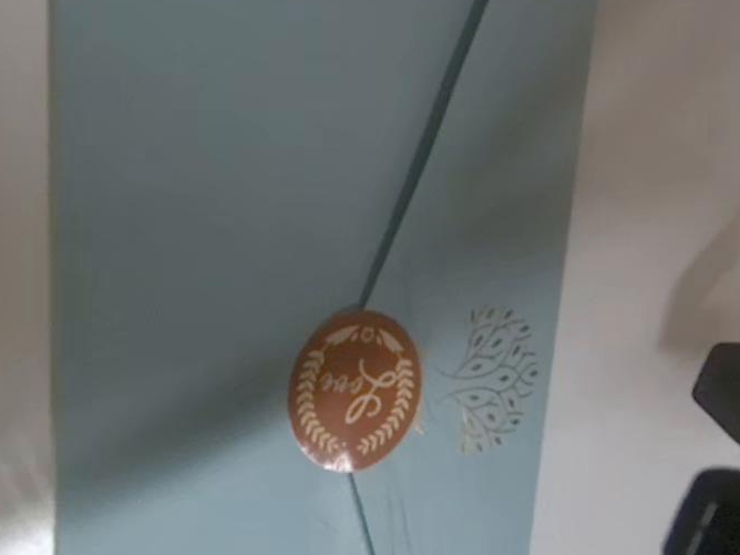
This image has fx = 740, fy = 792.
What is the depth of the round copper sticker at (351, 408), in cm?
14.0
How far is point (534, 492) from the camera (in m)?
0.178
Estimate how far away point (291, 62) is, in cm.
12.5
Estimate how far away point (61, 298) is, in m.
0.114
